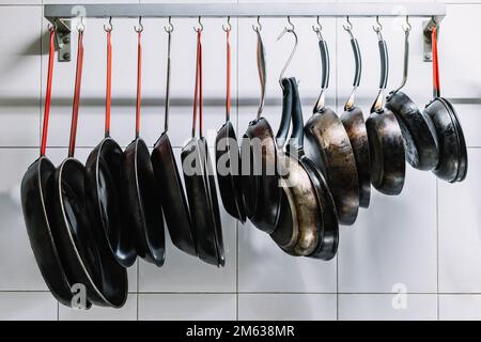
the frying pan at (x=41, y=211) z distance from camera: 4.3 ft.
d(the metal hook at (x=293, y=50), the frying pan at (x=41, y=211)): 2.0 ft.
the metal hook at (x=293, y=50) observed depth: 4.8 ft.
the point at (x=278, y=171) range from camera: 4.5 ft.
